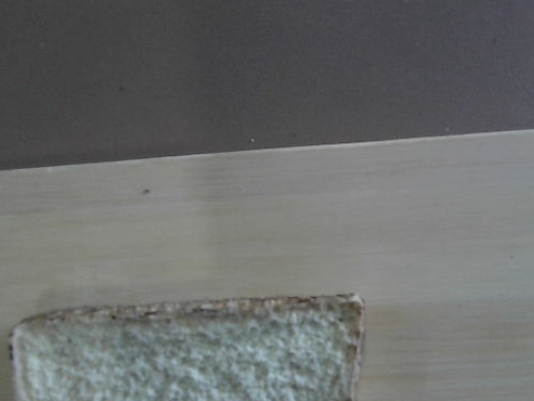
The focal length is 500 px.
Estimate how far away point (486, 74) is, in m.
0.18
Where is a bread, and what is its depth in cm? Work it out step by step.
Pixel: (209, 393)
Edges: (15, 390), (354, 390)
Size in the image = 354 - 15 = 339 px
Real size ≈ 10.9 cm
Depth = focal length * real size / size in the image = 500 * 10.9 / 339 = 16.1 cm
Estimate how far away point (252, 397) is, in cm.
15.6
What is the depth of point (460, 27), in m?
0.18
